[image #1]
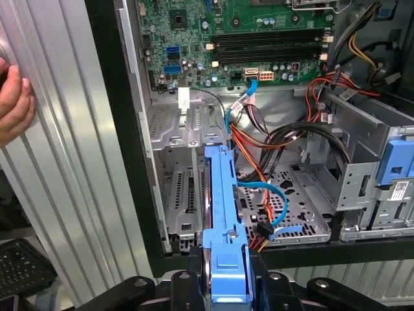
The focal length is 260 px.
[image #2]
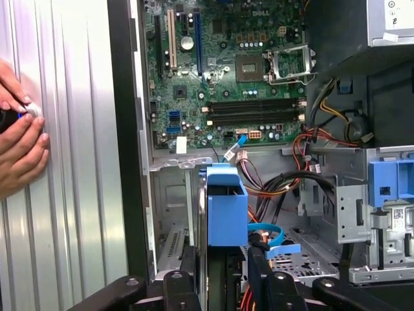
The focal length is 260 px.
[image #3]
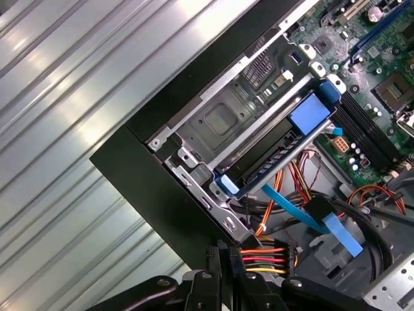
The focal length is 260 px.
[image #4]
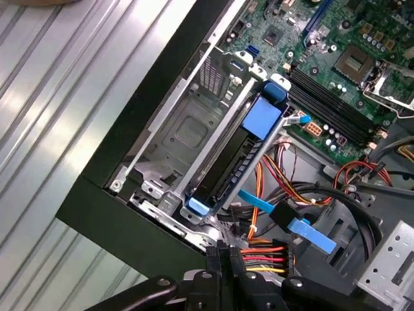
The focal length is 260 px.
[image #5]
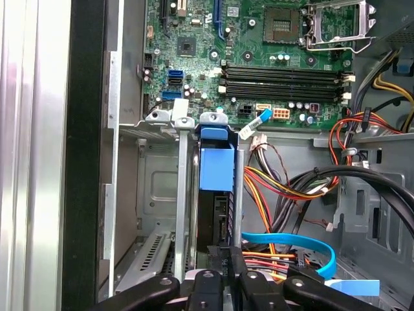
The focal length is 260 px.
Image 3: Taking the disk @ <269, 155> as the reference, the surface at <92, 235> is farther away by 156 mm.
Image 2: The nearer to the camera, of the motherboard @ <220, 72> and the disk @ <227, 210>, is the disk.
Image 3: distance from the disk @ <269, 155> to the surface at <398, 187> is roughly 249 mm
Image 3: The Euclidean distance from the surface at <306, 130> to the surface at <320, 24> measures 209 mm.
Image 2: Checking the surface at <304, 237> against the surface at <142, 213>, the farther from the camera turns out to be the surface at <304, 237>.
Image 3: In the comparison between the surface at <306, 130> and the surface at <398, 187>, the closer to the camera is the surface at <306, 130>.
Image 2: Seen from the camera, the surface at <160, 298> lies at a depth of 104 mm.
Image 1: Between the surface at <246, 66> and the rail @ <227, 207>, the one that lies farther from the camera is the surface at <246, 66>.
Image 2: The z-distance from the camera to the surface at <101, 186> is 426 mm.
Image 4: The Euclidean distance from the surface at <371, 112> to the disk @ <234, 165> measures 252 mm.
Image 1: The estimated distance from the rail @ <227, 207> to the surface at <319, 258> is 196 mm.
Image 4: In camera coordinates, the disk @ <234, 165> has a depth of 204 mm.
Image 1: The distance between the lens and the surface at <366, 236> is 297 mm.
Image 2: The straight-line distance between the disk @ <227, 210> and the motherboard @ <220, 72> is 313 mm.
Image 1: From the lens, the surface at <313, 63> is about 347 mm away.
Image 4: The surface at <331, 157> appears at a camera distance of 348 mm.
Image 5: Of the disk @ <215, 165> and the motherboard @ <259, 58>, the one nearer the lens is the disk.
